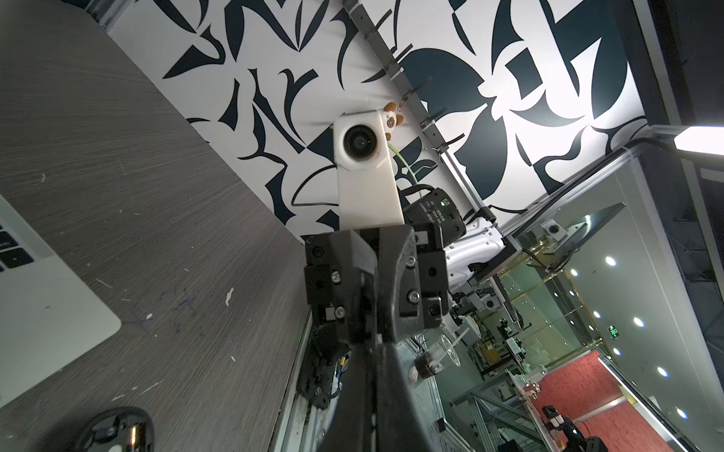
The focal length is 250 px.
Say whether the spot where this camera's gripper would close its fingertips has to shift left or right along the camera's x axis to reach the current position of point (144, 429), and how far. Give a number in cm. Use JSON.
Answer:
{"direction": "left", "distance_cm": 19.7}

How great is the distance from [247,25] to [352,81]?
271 mm

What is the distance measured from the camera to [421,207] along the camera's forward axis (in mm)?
240

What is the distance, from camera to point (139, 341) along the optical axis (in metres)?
0.275

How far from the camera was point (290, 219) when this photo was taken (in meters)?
0.755

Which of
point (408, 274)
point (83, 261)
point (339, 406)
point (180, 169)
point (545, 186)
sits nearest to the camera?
point (339, 406)

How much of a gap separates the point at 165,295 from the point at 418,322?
346 mm

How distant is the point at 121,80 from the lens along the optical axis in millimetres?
482

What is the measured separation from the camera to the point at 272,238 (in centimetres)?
59.7

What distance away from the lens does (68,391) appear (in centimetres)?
21.6

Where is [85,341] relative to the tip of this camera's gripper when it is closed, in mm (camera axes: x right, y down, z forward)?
(-264, 59, 140)

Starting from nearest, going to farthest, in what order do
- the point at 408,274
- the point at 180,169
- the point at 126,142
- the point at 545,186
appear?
the point at 408,274
the point at 126,142
the point at 180,169
the point at 545,186

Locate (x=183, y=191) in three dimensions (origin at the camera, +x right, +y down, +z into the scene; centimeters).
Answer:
(-33.2, -4.2, 45.2)

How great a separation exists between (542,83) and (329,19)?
55.3 centimetres

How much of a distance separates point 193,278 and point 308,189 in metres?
0.399

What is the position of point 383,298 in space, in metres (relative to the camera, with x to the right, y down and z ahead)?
(0.006, 0.030, 0.100)

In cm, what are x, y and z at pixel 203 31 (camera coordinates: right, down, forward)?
(-38.9, -41.0, 59.3)

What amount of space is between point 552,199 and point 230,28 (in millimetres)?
943

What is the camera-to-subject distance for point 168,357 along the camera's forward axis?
11.37 inches

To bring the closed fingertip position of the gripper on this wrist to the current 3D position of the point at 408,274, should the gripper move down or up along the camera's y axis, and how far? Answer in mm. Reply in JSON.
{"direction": "up", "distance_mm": 20}

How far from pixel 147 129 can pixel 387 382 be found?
604 millimetres

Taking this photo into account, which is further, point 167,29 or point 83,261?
point 167,29

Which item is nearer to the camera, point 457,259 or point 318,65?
point 457,259

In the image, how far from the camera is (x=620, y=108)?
26.09 inches

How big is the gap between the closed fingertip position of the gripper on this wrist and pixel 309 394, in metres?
0.395

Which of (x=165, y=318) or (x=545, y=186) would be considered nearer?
(x=165, y=318)

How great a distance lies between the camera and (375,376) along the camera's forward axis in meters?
0.076
